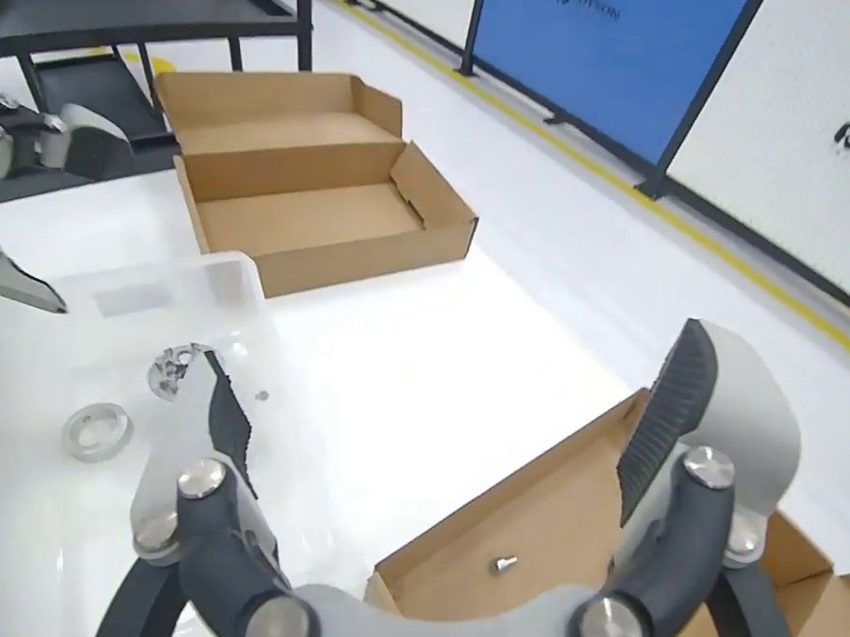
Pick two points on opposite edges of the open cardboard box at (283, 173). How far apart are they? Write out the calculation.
Physical span ≈ 32.1 cm
Endpoints: (184, 193), (418, 147)
Apparent span = √((418 - 184)² + (193 - 147)²) = 238 px
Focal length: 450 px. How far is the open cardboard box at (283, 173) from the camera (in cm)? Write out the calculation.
Depth = focal length · physical span / apparent span = 450 · 32.1 / 238 = 60.7 cm
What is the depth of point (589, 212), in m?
1.704
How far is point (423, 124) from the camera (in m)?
1.938
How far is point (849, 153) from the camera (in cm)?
135.9
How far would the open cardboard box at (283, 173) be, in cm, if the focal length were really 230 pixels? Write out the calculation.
Depth = focal length · physical span / apparent span = 230 · 32.1 / 238 = 31.0 cm
